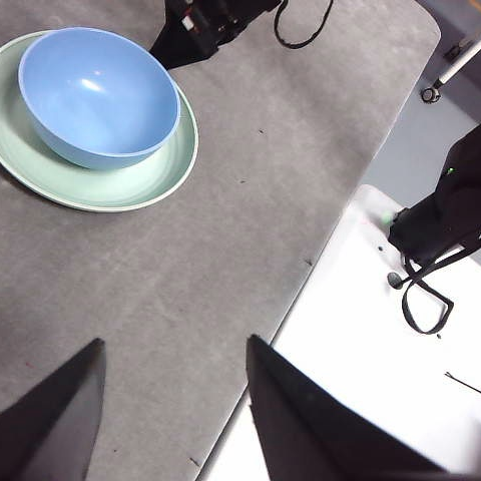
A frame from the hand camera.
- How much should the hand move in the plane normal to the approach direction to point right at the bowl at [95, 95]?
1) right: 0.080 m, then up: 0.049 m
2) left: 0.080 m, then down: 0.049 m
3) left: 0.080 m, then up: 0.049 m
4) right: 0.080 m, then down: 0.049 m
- 3)
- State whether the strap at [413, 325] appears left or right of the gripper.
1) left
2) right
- 2)
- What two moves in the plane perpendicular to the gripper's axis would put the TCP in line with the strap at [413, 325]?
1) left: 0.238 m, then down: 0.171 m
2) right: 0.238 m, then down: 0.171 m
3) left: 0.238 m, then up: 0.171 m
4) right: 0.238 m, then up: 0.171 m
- 2)
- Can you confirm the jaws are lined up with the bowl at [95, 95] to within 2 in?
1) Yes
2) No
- 2)
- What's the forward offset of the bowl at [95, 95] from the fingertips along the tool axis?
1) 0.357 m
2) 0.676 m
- 1)
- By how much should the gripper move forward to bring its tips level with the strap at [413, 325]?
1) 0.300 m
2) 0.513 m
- 1)
